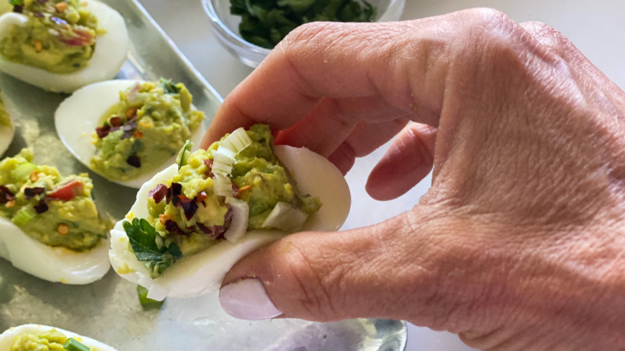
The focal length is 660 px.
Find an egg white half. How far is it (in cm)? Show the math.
Location: (229, 252)
Edge pixels: (122, 276), (345, 181)
Span in the image = sqrt((345 - 122)^2 + (276 - 181)^2) = 242 px
True span ≈ 5.7 cm
Depth = focal length * true span / span in the image = 660 * 5.7 / 242 = 15.5 cm
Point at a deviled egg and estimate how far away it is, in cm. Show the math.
Location: (223, 212)
Edge pixels: (110, 261), (334, 165)
Span in the image = sqrt((334 - 110)^2 + (261 - 165)^2) = 244 px
True span ≈ 5.5 cm
Depth = focal length * true span / span in the image = 660 * 5.5 / 244 = 14.9 cm
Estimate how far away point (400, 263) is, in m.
0.13
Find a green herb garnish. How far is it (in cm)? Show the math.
Location: (150, 247)
Edge pixels: (125, 220), (169, 266)
Span in the image = sqrt((169 - 125)^2 + (266 - 220)^2) = 64 px
True span ≈ 1.4 cm
Depth = focal length * true span / span in the image = 660 * 1.4 / 64 = 14.4 cm
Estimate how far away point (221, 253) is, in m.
0.15
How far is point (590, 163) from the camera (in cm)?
12.3
